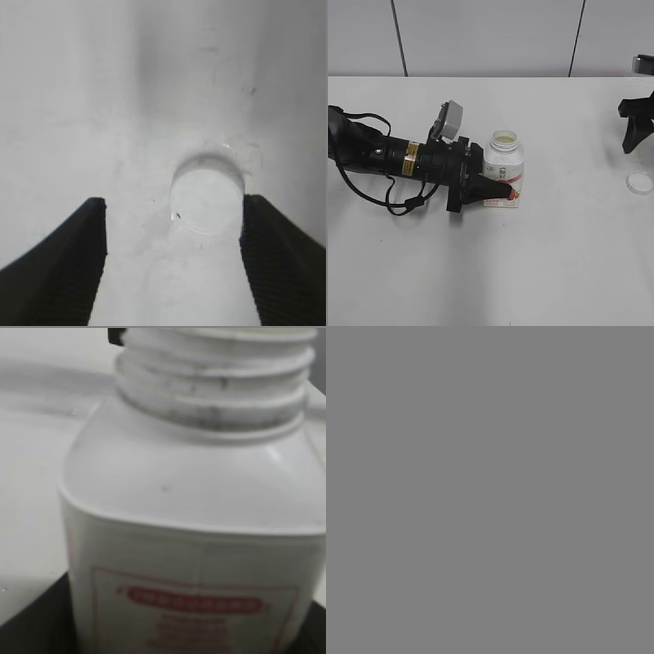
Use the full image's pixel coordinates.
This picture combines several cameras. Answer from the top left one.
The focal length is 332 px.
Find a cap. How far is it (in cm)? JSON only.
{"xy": [205, 195], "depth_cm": 16.5}
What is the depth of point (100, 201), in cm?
11.3
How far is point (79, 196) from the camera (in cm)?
18.7
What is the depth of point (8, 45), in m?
0.16
